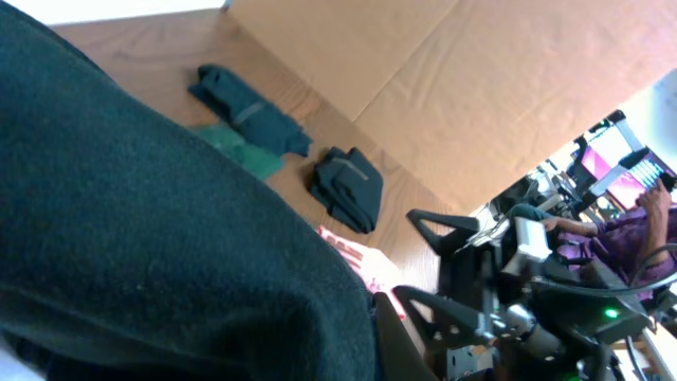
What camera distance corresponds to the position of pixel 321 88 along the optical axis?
0.89m

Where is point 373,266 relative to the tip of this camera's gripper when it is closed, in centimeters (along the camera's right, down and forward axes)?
(5.2, 8.1, 43.2)

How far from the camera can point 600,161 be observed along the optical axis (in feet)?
6.95

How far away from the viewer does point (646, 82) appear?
70.4cm

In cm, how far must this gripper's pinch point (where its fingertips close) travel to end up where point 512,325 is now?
32.3

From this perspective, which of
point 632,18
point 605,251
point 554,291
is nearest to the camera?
point 554,291

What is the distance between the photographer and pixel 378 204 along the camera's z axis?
2.206 feet

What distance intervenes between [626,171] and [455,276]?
225.1 centimetres

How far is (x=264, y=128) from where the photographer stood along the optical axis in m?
0.59

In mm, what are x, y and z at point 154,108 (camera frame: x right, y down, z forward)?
(-275, -123, 505)

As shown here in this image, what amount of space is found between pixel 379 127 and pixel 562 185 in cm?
205.0

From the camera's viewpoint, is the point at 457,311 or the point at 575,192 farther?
the point at 575,192

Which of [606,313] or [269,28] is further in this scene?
[269,28]

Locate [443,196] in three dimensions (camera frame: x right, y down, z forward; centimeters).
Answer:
(28.9, 1.4, 96.4)

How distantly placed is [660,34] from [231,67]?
0.85 metres

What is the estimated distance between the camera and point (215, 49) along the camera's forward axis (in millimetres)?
714

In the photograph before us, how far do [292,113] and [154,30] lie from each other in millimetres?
296

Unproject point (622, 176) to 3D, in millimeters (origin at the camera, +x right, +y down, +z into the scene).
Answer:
(1669, -90, 2013)

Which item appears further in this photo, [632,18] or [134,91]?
[632,18]

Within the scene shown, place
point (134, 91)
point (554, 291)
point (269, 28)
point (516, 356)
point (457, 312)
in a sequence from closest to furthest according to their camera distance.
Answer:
point (457, 312) < point (554, 291) < point (516, 356) < point (134, 91) < point (269, 28)

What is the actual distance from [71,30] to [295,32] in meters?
0.47

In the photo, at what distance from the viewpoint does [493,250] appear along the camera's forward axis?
355mm

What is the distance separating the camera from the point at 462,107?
0.83 m

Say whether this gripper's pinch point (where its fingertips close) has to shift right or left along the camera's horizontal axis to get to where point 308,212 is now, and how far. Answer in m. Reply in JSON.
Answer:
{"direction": "left", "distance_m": 0.053}

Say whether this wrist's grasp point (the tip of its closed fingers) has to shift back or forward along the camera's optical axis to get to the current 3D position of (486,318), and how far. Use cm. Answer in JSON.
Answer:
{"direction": "forward", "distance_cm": 21.6}

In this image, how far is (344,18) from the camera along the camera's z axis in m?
0.79

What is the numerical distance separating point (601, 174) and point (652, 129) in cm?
34.0
